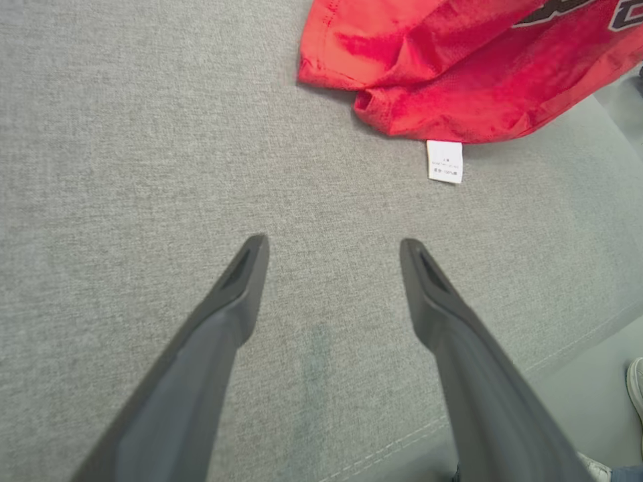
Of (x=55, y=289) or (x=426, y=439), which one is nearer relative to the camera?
(x=55, y=289)

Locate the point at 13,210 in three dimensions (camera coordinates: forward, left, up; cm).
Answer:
(11.7, 11.5, 1.1)

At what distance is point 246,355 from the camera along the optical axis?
138 millimetres

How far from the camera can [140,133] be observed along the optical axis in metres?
0.147

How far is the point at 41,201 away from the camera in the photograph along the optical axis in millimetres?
122

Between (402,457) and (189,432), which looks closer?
(189,432)

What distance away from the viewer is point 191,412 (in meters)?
0.061

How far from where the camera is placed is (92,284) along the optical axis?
0.397 ft

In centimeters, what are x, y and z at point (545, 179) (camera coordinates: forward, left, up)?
(28.4, -19.6, 5.4)

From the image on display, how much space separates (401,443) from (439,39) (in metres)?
0.240

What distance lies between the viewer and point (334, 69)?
0.198 m

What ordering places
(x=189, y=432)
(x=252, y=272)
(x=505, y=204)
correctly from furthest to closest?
(x=505, y=204) → (x=252, y=272) → (x=189, y=432)

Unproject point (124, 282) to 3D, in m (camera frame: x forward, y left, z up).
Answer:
(0.126, 0.076, -0.016)

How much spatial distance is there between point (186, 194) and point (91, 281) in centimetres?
5.1

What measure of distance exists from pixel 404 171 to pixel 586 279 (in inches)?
7.57

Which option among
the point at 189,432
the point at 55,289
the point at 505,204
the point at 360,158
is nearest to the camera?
the point at 189,432

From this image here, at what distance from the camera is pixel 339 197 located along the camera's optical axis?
7.06 inches

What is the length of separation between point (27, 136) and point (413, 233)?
7.51 inches

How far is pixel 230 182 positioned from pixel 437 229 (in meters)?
0.126

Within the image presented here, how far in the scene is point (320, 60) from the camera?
196 mm

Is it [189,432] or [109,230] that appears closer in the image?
[189,432]

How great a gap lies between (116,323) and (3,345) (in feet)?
0.113

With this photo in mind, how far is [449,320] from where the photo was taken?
75mm
